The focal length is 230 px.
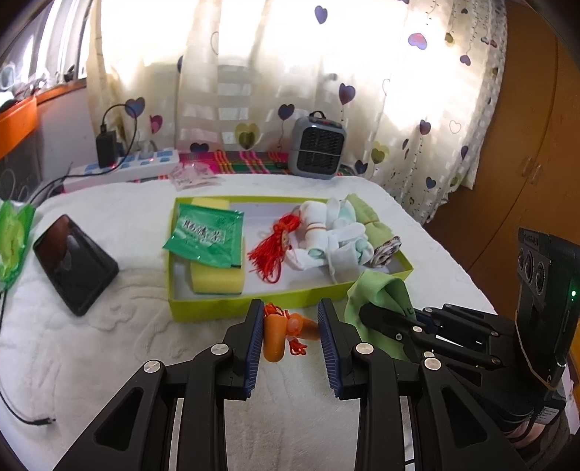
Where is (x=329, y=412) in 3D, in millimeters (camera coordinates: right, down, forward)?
(33, 144, 143)

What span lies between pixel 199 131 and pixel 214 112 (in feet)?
0.188

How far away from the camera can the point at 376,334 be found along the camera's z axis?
145 millimetres

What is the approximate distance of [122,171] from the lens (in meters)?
0.324

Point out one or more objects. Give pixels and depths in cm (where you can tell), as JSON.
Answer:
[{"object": "power strip", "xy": [124, 169], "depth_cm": 32.6}, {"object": "grey heater", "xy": [318, 147], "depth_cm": 44.7}, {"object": "green packet", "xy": [205, 236], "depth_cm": 20.9}, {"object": "cable", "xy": [39, 422]}, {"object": "wooden wardrobe", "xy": [527, 144]}, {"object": "lime-green box", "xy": [231, 304], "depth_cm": 17.4}]

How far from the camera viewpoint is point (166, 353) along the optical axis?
5.93 inches

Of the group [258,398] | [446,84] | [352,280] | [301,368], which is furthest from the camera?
[446,84]

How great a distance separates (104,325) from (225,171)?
0.365m

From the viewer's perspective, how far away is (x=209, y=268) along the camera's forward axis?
187mm

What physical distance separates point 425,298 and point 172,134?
58.0 centimetres

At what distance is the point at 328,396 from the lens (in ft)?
0.510

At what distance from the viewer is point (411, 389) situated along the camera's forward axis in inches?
2.31

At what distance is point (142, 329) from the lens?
15.8 centimetres

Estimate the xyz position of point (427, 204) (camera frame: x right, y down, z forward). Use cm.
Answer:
(58.9, -14.0, 84.1)

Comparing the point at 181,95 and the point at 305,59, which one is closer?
the point at 181,95

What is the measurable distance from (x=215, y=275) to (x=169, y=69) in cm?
44.2

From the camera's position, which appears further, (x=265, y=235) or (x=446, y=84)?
(x=446, y=84)

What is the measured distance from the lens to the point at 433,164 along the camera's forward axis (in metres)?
0.758
